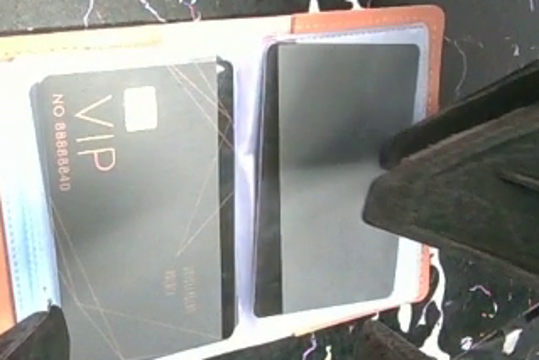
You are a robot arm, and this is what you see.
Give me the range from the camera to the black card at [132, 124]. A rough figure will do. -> 0.19 m
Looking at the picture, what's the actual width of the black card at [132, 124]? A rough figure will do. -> 0.05 m
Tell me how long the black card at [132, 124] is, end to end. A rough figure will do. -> 0.08 m
